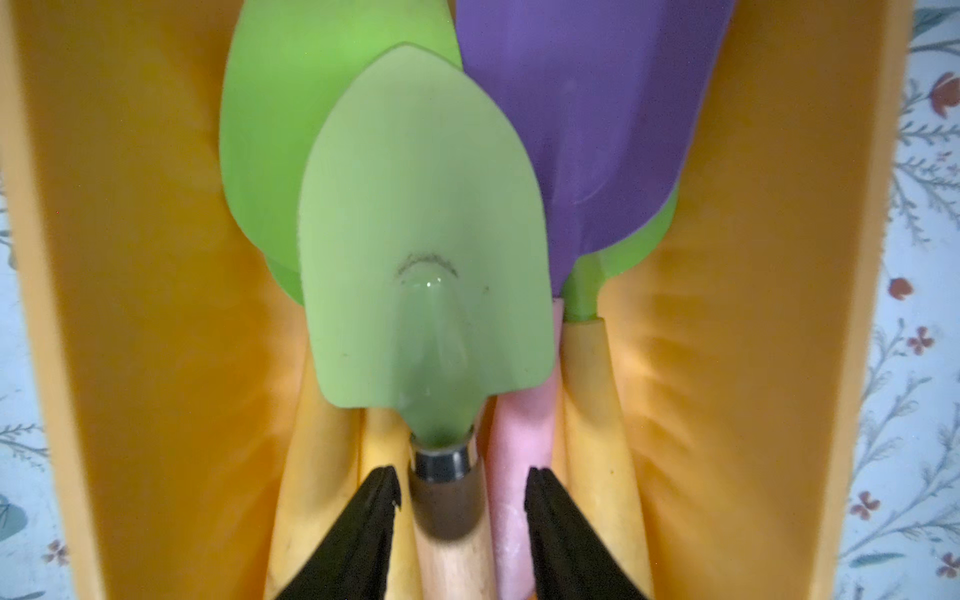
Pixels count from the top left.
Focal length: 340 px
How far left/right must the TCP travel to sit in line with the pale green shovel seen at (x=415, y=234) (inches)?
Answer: 0.5 inches to the left
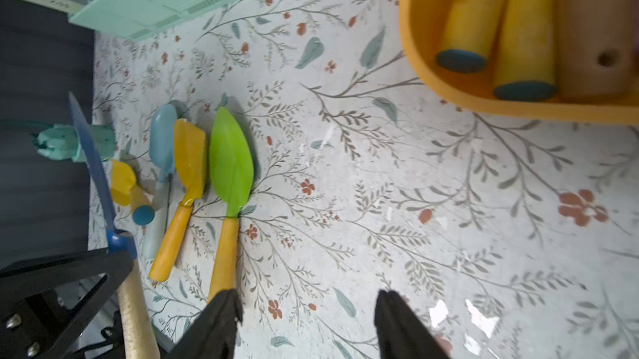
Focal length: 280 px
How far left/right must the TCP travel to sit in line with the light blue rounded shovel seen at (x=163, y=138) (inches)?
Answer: 8.1 inches to the left
